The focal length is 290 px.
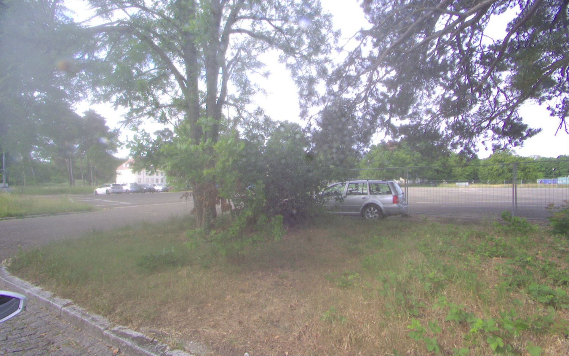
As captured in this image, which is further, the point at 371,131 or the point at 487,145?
the point at 487,145

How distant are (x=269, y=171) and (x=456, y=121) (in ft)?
26.6

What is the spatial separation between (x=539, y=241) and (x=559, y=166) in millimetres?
4979

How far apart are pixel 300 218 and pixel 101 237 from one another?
16.5 ft

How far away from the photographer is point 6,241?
764 cm

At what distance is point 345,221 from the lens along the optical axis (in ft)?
28.0

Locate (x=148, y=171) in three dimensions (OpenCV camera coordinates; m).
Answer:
(-1.80, -0.16, 3.84)

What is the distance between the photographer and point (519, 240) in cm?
576

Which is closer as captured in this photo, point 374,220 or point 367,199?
point 374,220

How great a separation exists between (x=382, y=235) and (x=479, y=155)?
7247 millimetres

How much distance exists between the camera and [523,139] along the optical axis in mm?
9480

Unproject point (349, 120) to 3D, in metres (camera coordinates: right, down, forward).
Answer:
(1.82, -1.70, 8.14)

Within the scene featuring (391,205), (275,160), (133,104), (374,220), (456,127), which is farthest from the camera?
(456,127)

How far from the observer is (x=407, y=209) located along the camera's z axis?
32.9 ft

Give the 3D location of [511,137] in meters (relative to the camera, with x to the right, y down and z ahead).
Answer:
(7.63, -1.47, 9.78)

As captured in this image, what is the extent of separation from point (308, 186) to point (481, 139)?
7.48 metres

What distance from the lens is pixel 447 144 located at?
33.4 feet

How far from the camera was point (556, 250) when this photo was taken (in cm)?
482

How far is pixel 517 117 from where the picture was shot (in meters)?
9.54

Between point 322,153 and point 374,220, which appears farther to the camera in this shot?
point 374,220

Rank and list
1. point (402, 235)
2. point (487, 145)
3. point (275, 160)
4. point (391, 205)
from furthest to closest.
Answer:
point (487, 145), point (391, 205), point (402, 235), point (275, 160)

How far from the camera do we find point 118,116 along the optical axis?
737 centimetres

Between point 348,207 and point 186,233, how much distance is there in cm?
577
